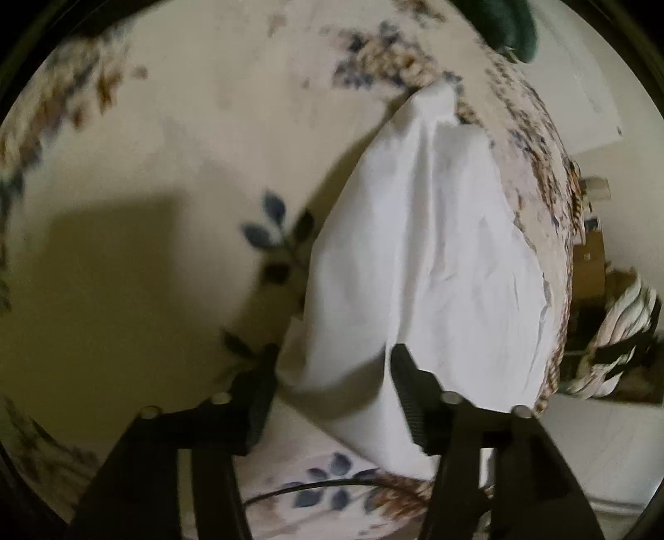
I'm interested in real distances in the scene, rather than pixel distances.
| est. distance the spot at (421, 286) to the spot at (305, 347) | 3.2 in |
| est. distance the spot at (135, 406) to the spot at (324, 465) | 4.8 in |
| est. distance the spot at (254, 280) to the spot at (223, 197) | 1.8 in |
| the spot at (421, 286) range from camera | 6.0 in |
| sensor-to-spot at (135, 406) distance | 3.5 in |
